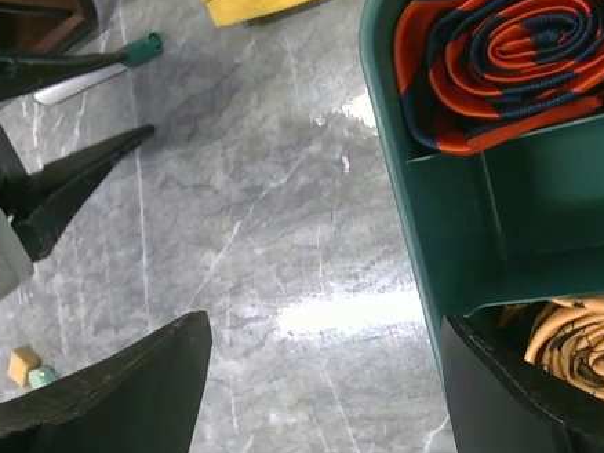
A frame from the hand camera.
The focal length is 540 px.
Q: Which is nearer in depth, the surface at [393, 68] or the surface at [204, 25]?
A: The surface at [393, 68], by the look of it.
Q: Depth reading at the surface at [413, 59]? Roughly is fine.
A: Approximately 20 cm.
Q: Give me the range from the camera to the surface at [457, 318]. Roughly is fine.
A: I'd say 13 cm.
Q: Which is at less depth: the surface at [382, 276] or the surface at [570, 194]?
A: Pretty sure it's the surface at [570, 194].
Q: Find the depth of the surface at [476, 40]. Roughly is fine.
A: It's about 20 cm away.
